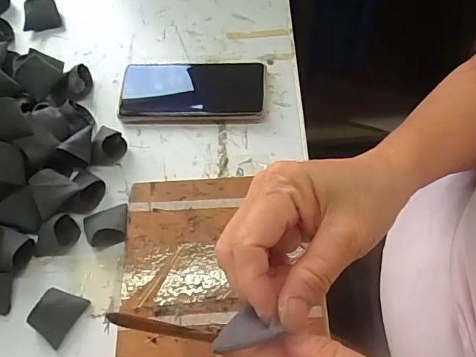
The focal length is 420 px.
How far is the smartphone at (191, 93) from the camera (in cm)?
46.6
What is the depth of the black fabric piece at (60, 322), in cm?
36.8
